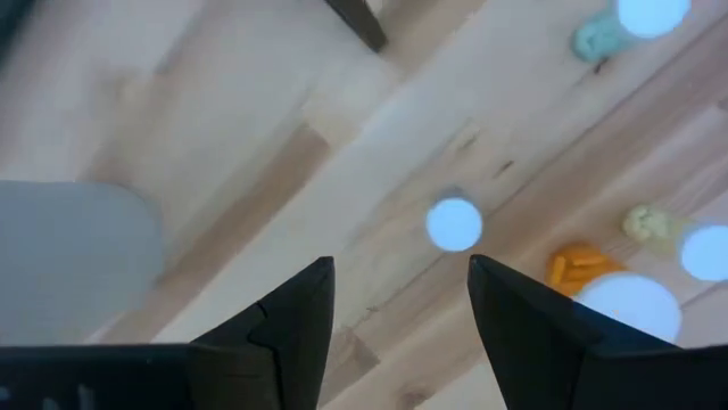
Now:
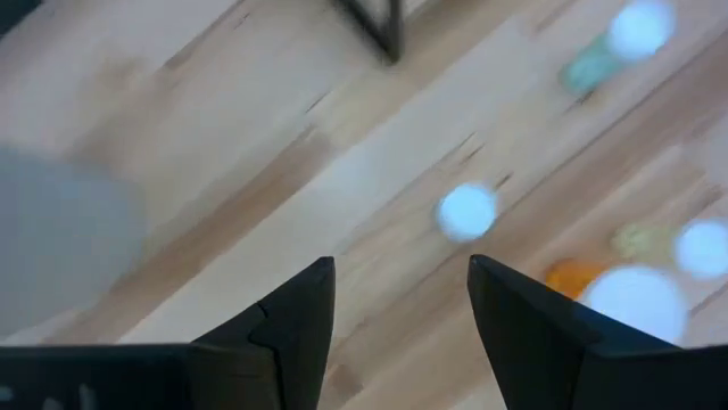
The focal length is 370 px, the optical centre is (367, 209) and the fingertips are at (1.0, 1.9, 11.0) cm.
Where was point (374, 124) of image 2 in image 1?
[366, 117]
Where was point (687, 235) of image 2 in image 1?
[693, 234]
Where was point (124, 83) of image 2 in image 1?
[122, 94]
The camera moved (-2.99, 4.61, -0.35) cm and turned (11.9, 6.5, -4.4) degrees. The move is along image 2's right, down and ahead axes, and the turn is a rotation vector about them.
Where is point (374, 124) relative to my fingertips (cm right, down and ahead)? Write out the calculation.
Match in image 1: (366, 117)
Lens distortion: small
Without the rotation = (366, 117) rotated by (-11.9, -6.5, 4.4) degrees = (328, 194)
Shift in y = 194 - 124 = 70 px
Pixels from centre = 194 - 209 = -15 px
Depth = (focal length × move down - pixels from centre × move ahead) / shift = (370 × 4.61 - (-15) × (-0.35)) / 70 = (1705.7 - 5.25) / 70 = 1700.45 / 70 = 24.3 cm
Right of the camera = (x - centre x) × depth / focal length = (374 - 367) × 24.3 / 370 = 0.5 cm
Down from the camera = (y - centre y) × depth / focal length = (124 - 209) × 24.3 / 370 = -5.6 cm
From the fingertips = (right, down, depth) - fingertips = (0.5, -5.6, 24.3) - (1.0, 1.9, 11.0) = (-0.5, -7.5, 13.3) cm
If I closed now, would that point be between the fingertips? no
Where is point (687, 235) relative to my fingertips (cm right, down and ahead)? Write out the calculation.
Match in image 1: (693, 234)
Lens distortion: small
Without the rotation = (693, 234) rotated by (-11.9, -6.5, 4.4) degrees = (631, 330)
Shift in y = 330 - 235 = 95 px
Pixels from centre = 330 - 209 = 121 px
Depth = (focal length × move down - pixels from centre × move ahead) / shift = (370 × 4.61 - 121 × (-0.35)) / 95 = (1705.7 - (-42.35)) / 95 = 1748.05 / 95 = 18.4 cm
Right of the camera ≈ 16.2 cm
Down from the camera ≈ 1.3 cm
From the fingertips = (right, down, depth) - fingertips = (16.2, 1.3, 18.4) - (1.0, 1.9, 11.0) = (15.2, -0.6, 7.4) cm
If I closed now, would that point be between the fingertips? no
